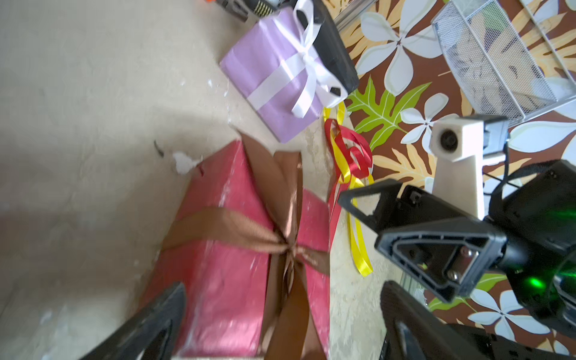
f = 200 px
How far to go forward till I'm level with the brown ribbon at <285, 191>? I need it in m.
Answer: 0.076 m
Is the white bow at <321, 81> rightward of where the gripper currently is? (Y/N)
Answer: Y
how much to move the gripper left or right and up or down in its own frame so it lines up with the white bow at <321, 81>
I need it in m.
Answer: 0.049 m right / 0.073 m up
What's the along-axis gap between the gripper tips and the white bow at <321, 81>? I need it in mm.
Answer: 247 mm
